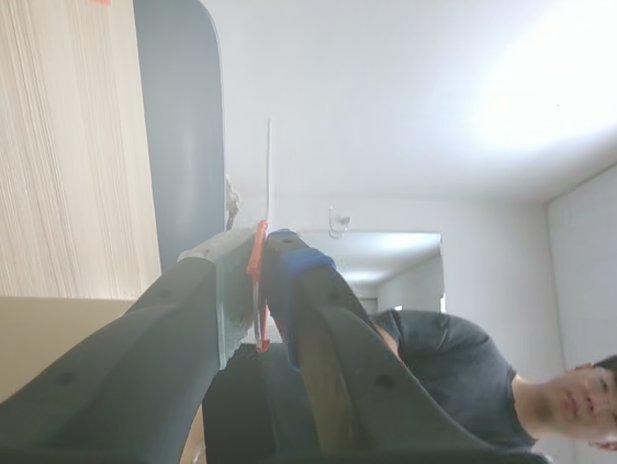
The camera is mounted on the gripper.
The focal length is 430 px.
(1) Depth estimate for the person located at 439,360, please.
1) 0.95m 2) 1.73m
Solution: 1) 0.95m
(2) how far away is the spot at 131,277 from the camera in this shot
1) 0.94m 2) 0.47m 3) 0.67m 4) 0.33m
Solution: 2) 0.47m
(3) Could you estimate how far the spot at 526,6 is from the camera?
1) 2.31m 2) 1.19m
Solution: 2) 1.19m
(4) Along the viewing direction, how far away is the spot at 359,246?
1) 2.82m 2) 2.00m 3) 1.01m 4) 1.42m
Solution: 1) 2.82m
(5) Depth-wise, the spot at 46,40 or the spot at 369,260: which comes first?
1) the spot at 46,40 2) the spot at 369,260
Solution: 1) the spot at 46,40
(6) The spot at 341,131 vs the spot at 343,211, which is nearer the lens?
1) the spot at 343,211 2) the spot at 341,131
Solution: 2) the spot at 341,131
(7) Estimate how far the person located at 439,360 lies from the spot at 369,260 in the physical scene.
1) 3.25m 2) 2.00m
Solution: 2) 2.00m
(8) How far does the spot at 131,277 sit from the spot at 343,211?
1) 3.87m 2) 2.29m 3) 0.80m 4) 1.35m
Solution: 2) 2.29m
